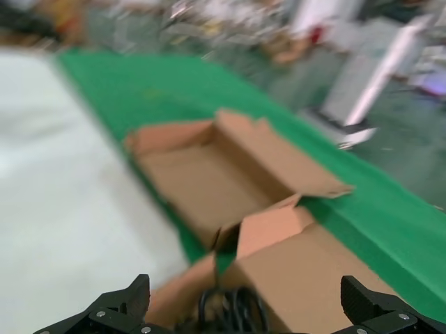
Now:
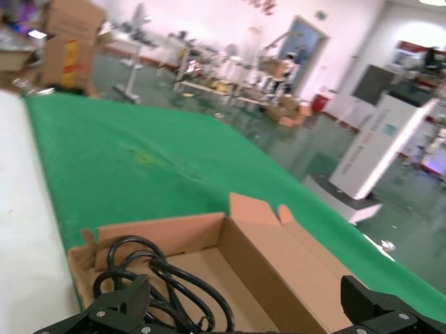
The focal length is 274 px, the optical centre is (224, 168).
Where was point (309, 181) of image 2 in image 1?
[301, 113]
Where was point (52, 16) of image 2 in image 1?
out of view
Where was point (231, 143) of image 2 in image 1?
[220, 79]
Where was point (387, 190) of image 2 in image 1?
[384, 116]
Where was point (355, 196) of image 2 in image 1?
[347, 122]
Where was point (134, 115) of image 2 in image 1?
[135, 63]
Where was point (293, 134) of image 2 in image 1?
[289, 70]
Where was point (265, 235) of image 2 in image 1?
[244, 135]
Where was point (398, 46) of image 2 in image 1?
out of view
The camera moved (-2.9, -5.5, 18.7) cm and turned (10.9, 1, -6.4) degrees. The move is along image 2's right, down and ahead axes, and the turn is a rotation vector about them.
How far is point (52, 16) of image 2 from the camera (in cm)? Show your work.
Match in image 1: out of view, so can't triangulate
Estimated depth ≈ 152.3 cm
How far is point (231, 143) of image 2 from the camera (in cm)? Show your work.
Match in image 1: (220, 79)
Lens distortion: small
With the camera's turn undone = (220, 79) rotated by (-10.9, -1, 6.4) degrees = (222, 134)
Parallax in x = 222 - 231 = -9 px, too small to triangulate
Estimated depth ≈ 80.5 cm
